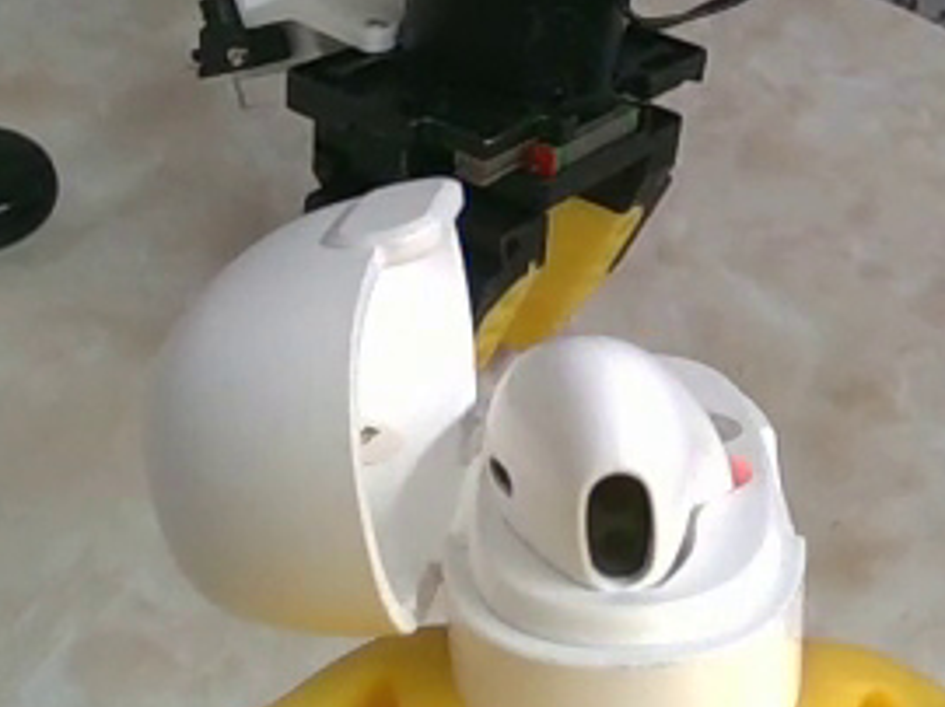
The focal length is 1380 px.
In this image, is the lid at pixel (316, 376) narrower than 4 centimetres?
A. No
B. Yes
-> B
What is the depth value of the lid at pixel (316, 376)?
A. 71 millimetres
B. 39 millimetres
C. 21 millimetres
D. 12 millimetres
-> A
